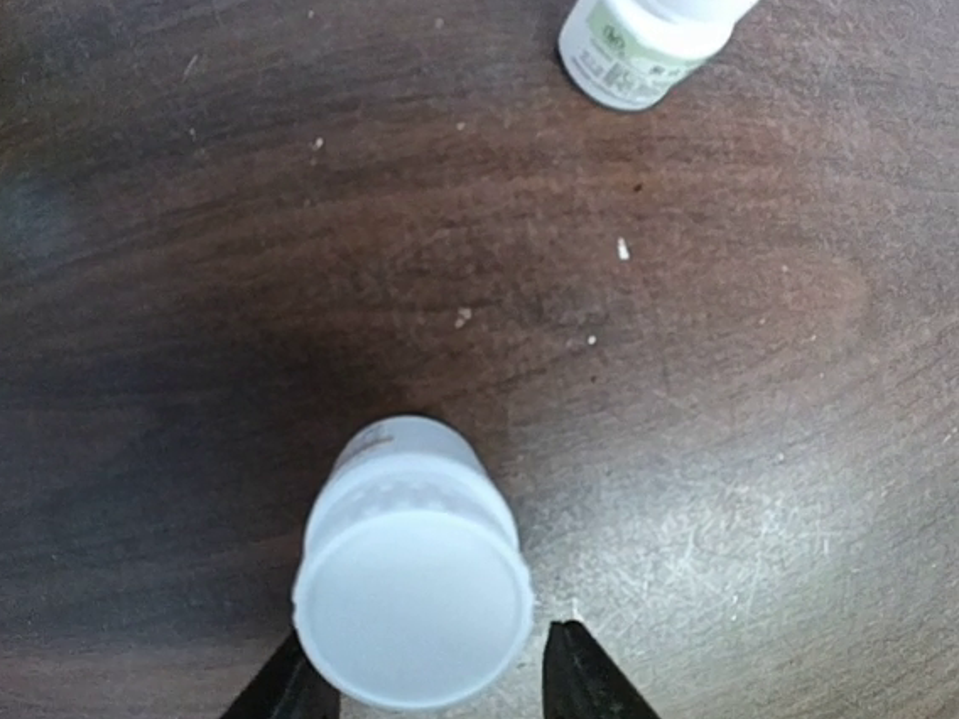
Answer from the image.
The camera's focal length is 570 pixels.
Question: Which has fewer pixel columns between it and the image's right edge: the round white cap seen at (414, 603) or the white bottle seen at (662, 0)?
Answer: the white bottle

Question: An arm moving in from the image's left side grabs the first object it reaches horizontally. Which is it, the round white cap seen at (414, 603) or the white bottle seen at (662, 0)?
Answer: the round white cap

